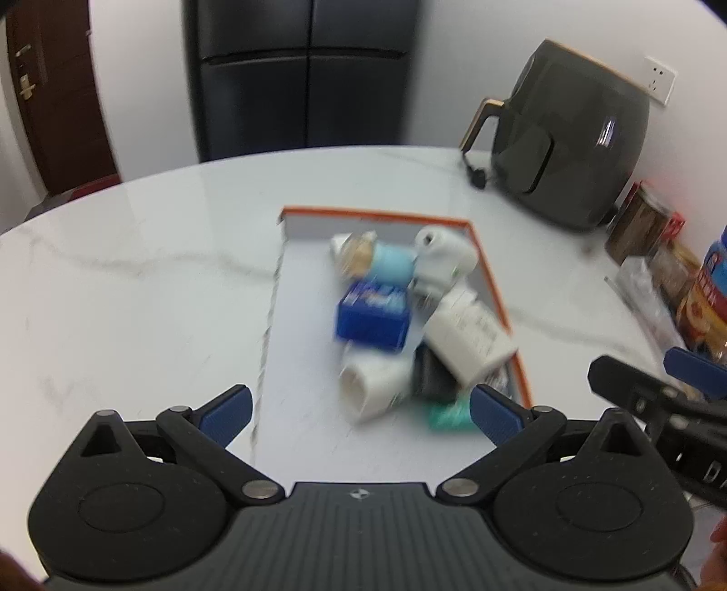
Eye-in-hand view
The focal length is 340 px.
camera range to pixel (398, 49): 1026 millimeters.
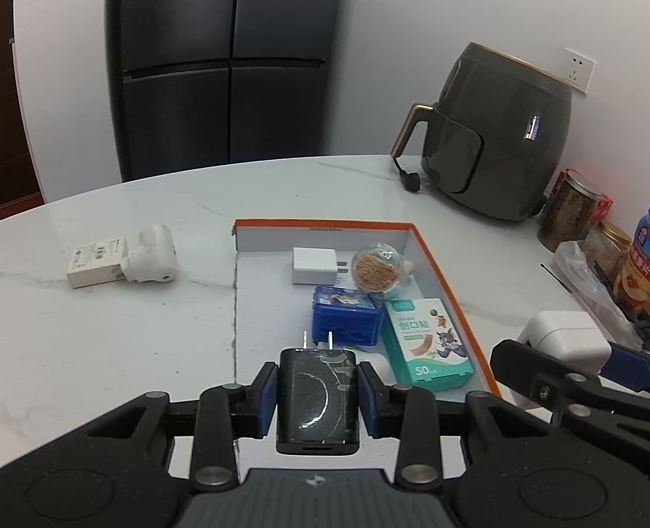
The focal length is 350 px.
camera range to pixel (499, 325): 390 millimeters.
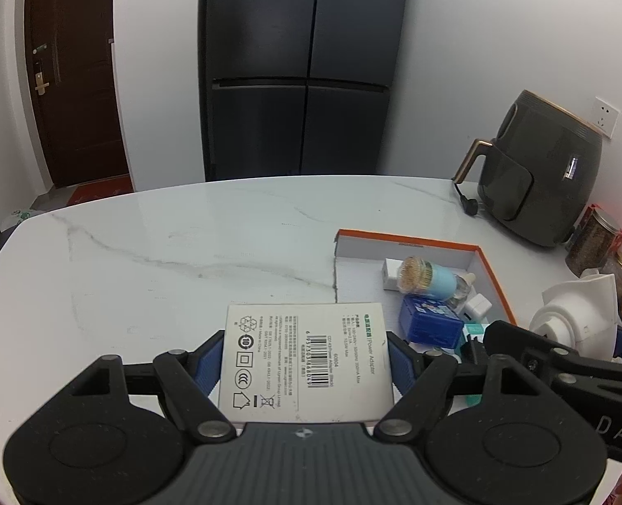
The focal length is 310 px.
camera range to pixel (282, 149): 1324 millimeters.
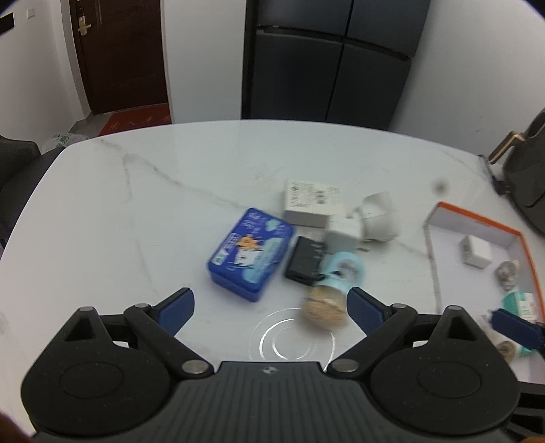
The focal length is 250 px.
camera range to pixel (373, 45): 886 millimeters.
